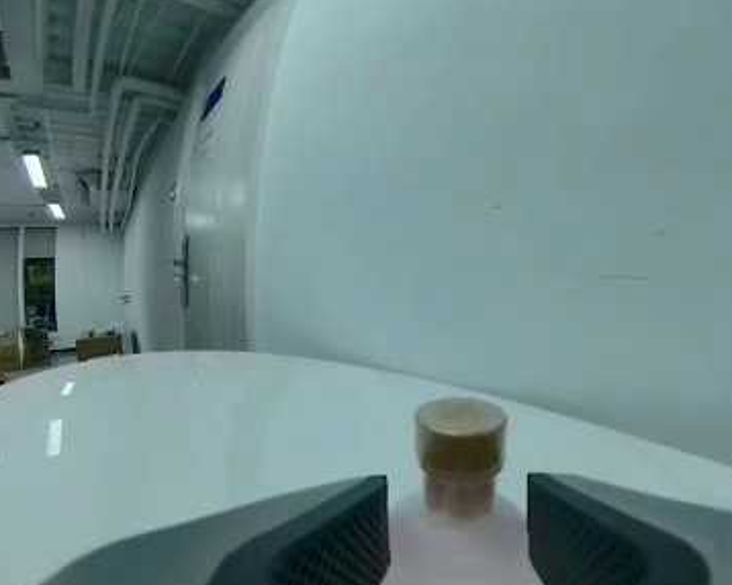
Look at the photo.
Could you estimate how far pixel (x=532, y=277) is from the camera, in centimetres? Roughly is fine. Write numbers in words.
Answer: thirty-three centimetres
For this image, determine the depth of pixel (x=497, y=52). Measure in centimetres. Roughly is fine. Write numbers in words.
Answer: thirty-six centimetres
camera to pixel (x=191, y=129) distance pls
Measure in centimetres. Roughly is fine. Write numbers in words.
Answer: one hundred fifty-four centimetres
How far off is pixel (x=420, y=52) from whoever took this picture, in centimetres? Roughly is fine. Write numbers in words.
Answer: forty-six centimetres
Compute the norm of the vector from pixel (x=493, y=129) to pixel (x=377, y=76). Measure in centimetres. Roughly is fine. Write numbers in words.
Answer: twenty-nine centimetres
